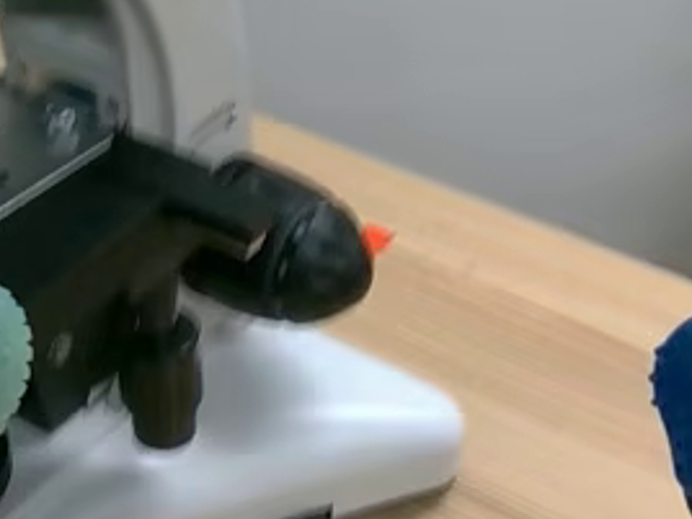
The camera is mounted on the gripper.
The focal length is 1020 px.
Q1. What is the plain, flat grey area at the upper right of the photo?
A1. It looks like a plain grey wall.

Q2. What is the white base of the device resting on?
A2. A light wooden surface

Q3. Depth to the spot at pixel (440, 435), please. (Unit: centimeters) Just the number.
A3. 41.3

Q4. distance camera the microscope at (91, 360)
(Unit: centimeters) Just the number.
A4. 35.0

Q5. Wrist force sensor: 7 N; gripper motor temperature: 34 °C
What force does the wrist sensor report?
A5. 7 N

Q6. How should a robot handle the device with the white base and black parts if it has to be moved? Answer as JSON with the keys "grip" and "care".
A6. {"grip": "hold the sturdy body or base, not the protruding black parts", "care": "move it slowly, keep it upright and set it down gently"}

